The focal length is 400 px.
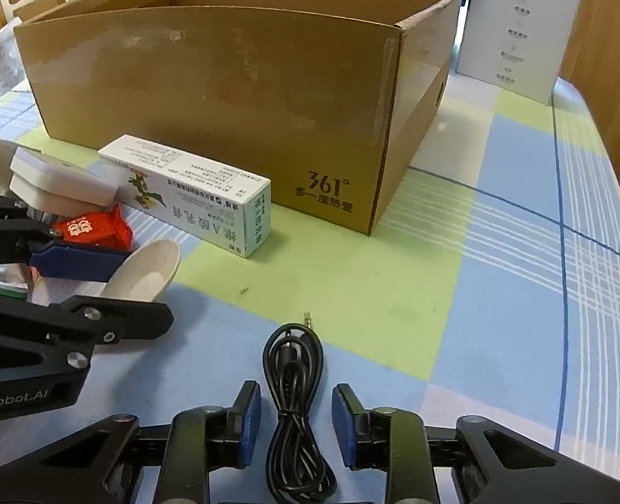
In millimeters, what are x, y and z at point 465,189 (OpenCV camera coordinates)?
(116, -48, 284)

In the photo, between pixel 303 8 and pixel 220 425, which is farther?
pixel 303 8

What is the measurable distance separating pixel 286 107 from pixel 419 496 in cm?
19.0

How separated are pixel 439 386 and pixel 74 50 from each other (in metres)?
0.320

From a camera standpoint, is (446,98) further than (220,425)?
Yes

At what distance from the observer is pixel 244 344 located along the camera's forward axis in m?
0.184

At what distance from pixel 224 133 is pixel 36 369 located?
179 mm

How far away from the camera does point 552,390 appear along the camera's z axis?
17.0 cm

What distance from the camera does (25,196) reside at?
0.197m

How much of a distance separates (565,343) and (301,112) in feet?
0.635

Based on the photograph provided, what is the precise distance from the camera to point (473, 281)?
0.723 ft

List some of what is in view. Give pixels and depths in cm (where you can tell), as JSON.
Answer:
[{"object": "spoon", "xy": [146, 269], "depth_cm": 18.7}, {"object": "coiled black audio cable", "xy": [294, 409]}]

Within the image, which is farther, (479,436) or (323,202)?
(323,202)

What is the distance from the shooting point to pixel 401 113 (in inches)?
8.06

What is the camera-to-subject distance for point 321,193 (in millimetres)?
235

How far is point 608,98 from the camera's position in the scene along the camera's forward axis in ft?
1.691

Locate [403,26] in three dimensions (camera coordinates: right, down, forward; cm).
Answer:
(4.2, -10.1, 15.5)

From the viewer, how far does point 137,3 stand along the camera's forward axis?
13.91 inches
